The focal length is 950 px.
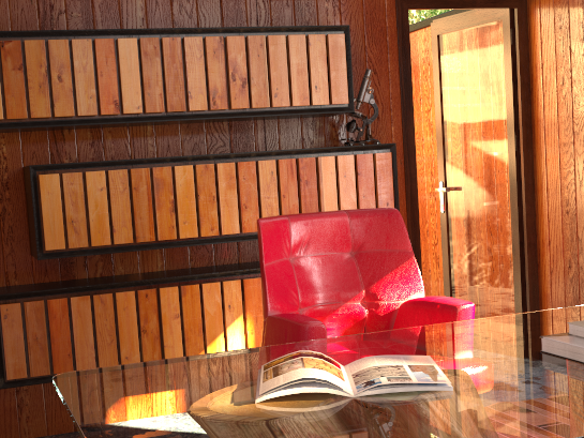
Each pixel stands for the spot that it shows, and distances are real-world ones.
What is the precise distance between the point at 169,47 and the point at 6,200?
97 cm

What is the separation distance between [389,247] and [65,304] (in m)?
1.39

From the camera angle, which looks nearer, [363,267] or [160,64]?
[363,267]

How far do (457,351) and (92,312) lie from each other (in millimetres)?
2007

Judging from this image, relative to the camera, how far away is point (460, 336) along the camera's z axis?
261 centimetres

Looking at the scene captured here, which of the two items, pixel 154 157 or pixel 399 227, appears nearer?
pixel 399 227

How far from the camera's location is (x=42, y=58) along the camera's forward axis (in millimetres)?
3848

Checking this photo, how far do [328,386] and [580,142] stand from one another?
3.00m

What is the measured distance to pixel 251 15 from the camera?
14.7 ft

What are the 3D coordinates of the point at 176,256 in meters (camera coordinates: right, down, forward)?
(-0.54, 0.17, 4.39)

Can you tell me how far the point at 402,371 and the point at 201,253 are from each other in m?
2.40

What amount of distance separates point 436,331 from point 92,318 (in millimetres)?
1780

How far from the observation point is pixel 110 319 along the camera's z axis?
13.0ft

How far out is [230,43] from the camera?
4.11 meters

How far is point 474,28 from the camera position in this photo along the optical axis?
5.27 metres

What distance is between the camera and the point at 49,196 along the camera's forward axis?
12.7 ft

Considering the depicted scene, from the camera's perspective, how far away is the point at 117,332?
13.2 feet

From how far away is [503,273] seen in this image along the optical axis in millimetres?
5224

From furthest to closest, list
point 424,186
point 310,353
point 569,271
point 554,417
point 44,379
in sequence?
point 424,186
point 569,271
point 44,379
point 310,353
point 554,417

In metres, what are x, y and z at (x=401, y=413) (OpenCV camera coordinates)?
(0.21, 0.38, 1.86)

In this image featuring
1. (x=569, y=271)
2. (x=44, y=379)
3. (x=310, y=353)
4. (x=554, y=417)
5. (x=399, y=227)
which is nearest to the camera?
(x=554, y=417)

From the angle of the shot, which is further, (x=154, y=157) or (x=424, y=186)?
(x=424, y=186)

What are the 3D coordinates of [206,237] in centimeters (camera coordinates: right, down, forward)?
(-37, 8, 413)
